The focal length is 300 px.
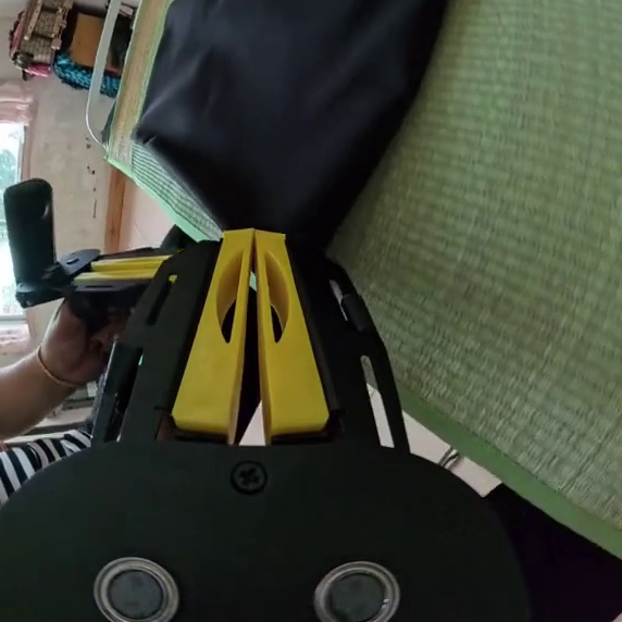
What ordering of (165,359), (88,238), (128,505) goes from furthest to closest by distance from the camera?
(88,238) > (165,359) > (128,505)

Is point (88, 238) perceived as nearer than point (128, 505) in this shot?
No

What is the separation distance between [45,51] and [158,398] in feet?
7.687

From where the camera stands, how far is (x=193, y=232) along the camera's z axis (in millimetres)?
309

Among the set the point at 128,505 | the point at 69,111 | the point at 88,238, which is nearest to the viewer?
the point at 128,505

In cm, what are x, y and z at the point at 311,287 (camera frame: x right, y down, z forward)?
(0.0, -0.7, 9.6)

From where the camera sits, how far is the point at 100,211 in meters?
2.403

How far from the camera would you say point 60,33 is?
0.869m

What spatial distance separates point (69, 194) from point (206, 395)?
317.3 centimetres

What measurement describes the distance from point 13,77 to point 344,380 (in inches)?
122.94

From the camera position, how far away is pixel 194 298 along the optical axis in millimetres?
85

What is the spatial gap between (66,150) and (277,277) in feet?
10.055

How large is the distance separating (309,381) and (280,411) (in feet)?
0.035

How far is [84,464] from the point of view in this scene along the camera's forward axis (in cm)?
4.3

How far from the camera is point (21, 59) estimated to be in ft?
2.614

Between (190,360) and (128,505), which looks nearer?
(128,505)

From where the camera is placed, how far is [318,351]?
8.1 centimetres

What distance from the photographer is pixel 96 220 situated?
2.422m

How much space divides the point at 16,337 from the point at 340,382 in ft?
12.998

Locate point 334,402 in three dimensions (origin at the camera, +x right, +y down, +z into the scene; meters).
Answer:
(0.006, 0.021, 0.071)

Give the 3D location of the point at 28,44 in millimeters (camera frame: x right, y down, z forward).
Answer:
(-1646, -1552, 768)

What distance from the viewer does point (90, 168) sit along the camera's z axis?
209.4 centimetres

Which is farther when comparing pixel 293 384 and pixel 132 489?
pixel 293 384
